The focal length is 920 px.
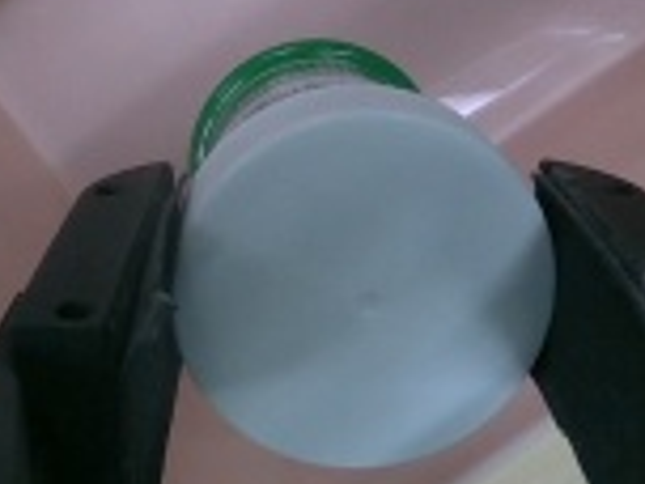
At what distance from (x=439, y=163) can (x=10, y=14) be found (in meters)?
0.20

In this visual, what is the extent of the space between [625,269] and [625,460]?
1.7cm

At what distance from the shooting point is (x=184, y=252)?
0.09m

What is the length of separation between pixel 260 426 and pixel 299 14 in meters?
0.20

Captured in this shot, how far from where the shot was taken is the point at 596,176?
0.10 meters

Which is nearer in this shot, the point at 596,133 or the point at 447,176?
the point at 447,176

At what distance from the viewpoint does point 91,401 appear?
0.245 feet

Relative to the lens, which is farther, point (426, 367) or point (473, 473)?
point (473, 473)

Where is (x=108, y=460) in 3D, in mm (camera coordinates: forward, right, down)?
(77, -18, 18)

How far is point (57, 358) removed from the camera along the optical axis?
0.07m

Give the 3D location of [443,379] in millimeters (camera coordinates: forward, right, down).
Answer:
(101, 13, 15)

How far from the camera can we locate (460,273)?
0.10m

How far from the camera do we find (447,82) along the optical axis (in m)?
0.29

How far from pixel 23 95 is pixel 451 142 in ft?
0.67

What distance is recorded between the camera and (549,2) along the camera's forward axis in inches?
11.38

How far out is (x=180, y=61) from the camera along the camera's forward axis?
0.27 metres

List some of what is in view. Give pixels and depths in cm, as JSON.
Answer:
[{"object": "grey-capped bottle", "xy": [362, 299], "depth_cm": 9.6}]

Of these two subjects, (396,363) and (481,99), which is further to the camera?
(481,99)
